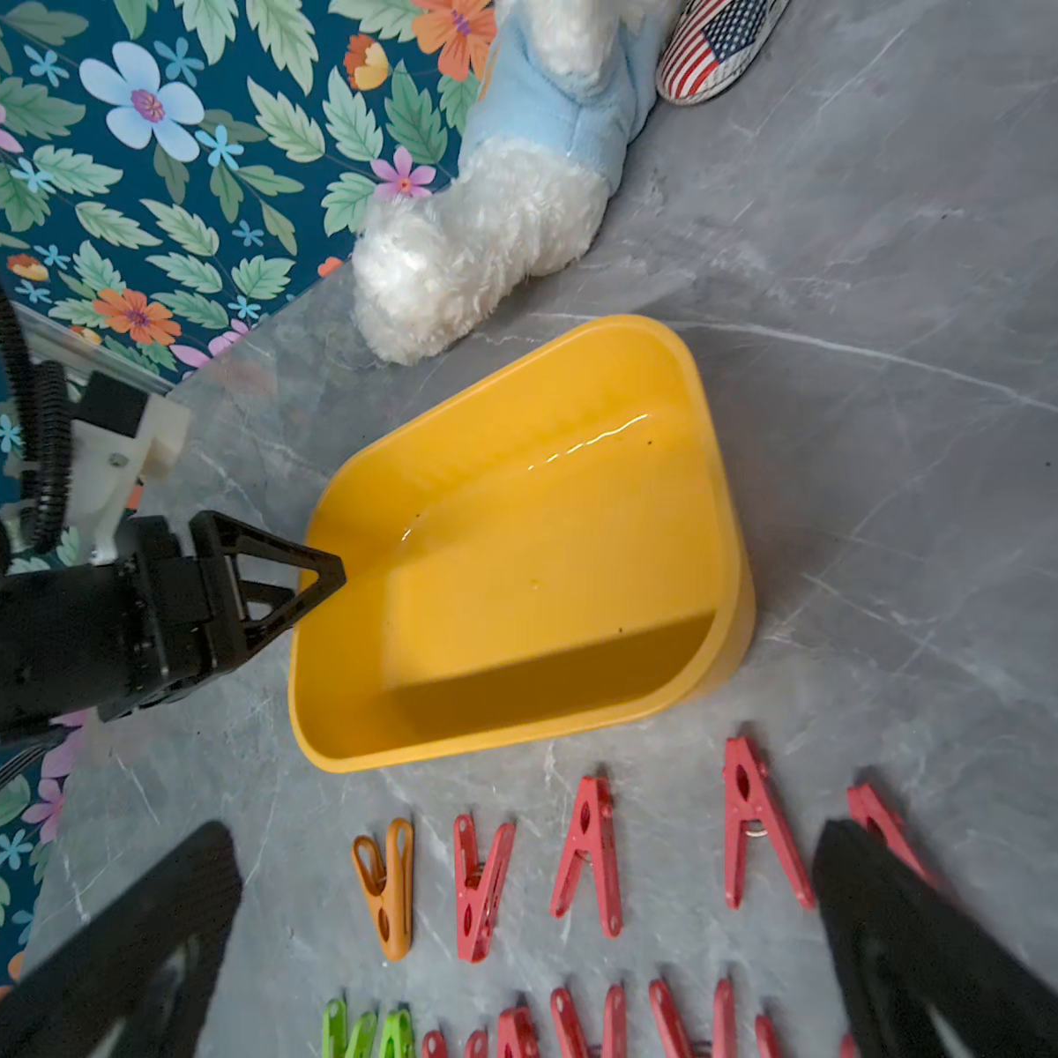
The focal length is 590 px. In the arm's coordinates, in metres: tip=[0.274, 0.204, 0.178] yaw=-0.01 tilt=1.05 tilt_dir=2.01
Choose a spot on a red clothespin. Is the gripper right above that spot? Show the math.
Red clothespin: pixel (594, 813)
Where the gripper would land: (783, 833)
Offset right in the picture ≈ -0.075 m
Offset up in the picture ≈ 0.005 m
Picture right, in the arm's axes = (cos(yaw), sin(yaw)) = (cos(-0.01), sin(-0.01)) = (1.000, -0.010)
Picture up, in the arm's axes = (-sin(yaw), cos(yaw)) = (0.010, 1.000)
Move = offset right × picture right + offset up × picture up = -0.075 × (1.000, -0.010) + 0.005 × (0.010, 1.000) = (-0.075, 0.006) m
Target = tip + move = (0.274, 0.204) + (-0.075, 0.006) = (0.199, 0.210) m
Length of the move = √((-0.075)² + 0.006²) = 0.075 m
Lined up (within 0.02 m)? 0.075 ≥ 0.02, so no
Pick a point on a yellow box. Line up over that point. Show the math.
Yellow box: pixel (547, 600)
Where the gripper would land: (783, 833)
Offset right in the picture ≈ -0.099 m
Offset up in the picture ≈ 0.099 m
Picture right, in the arm's axes = (cos(yaw), sin(yaw)) = (cos(-0.01), sin(-0.01)) = (1.000, -0.010)
Picture up, in the arm's axes = (-sin(yaw), cos(yaw)) = (0.010, 1.000)
Move = offset right × picture right + offset up × picture up = -0.099 × (1.000, -0.010) + 0.099 × (0.010, 1.000) = (-0.098, 0.100) m
Target = tip + move = (0.274, 0.204) + (-0.098, 0.100) = (0.176, 0.304) m
Length of the move = √((-0.098)² + 0.100²) = 0.140 m
Lined up already (within 0.02 m)? 0.140 ≥ 0.02, so no
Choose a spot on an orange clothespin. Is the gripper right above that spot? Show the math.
Orange clothespin: pixel (389, 875)
Where the gripper would land: (783, 833)
Offset right in the picture ≈ -0.195 m
Offset up in the picture ≈ -0.023 m
Picture right, in the arm's axes = (cos(yaw), sin(yaw)) = (cos(-0.01), sin(-0.01)) = (1.000, -0.010)
Picture up, in the arm's axes = (-sin(yaw), cos(yaw)) = (0.010, 1.000)
Move = offset right × picture right + offset up × picture up = -0.195 × (1.000, -0.010) + (-0.023) × (0.010, 1.000) = (-0.195, -0.021) m
Target = tip + move = (0.274, 0.204) + (-0.195, -0.021) = (0.079, 0.183) m
Length of the move = √((-0.195)² + (-0.021)²) = 0.196 m
Lined up (within 0.02 m)? 0.196 ≥ 0.02, so no
